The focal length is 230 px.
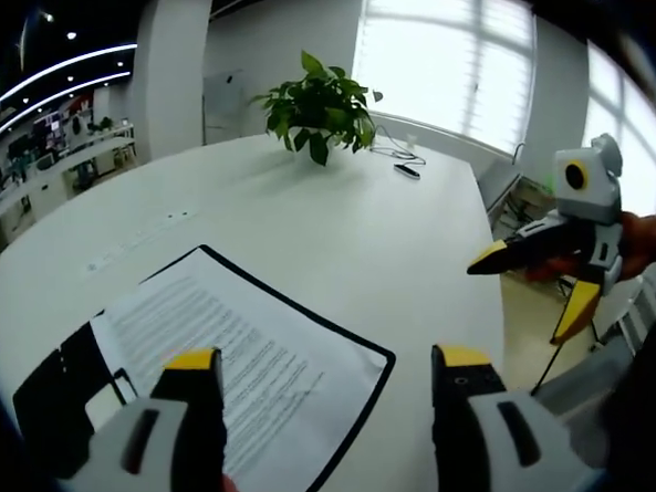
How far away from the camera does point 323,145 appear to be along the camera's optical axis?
24.24 inches

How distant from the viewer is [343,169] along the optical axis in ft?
2.407

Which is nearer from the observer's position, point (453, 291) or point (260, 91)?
point (453, 291)

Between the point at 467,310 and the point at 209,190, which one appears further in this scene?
the point at 209,190

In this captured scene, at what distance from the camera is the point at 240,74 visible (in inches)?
86.81

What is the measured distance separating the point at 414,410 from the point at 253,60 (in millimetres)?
3301

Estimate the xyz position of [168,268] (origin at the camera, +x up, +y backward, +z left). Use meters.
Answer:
(-0.033, -0.285, 0.235)

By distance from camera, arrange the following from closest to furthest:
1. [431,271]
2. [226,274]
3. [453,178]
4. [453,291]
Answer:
[226,274] → [453,291] → [431,271] → [453,178]

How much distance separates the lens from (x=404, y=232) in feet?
1.441

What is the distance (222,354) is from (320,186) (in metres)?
0.475

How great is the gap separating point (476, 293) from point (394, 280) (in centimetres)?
14.4

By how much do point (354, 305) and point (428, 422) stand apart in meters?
0.166

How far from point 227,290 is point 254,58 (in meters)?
3.110

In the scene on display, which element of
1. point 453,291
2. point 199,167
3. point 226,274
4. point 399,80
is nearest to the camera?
point 226,274

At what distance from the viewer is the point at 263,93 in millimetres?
2302

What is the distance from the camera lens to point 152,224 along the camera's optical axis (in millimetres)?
365

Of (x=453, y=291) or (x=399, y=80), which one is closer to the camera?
(x=453, y=291)

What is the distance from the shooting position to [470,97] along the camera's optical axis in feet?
4.904

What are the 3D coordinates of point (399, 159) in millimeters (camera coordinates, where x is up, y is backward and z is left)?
(396, -987, -331)

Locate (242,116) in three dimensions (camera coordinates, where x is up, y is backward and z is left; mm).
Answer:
(1694, -2572, 1116)

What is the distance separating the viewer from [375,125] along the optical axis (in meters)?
2.017

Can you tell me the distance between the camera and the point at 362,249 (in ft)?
1.242

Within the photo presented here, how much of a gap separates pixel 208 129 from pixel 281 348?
371.6cm
